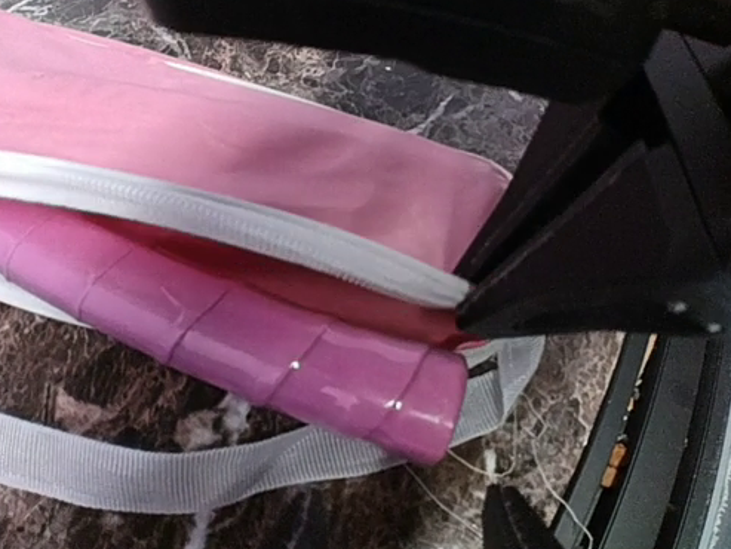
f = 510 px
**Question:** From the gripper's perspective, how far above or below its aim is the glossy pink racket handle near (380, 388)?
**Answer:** 0.010 metres up

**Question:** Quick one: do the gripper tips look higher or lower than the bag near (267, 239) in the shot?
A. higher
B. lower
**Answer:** B.

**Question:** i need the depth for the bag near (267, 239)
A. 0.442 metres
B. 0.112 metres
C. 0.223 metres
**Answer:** B.

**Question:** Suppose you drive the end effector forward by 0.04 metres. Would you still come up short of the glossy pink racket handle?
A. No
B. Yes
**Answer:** A.

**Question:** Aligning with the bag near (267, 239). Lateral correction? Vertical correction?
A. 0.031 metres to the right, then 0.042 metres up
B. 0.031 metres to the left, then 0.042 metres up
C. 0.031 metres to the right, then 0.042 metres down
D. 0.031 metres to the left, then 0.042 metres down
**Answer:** B.

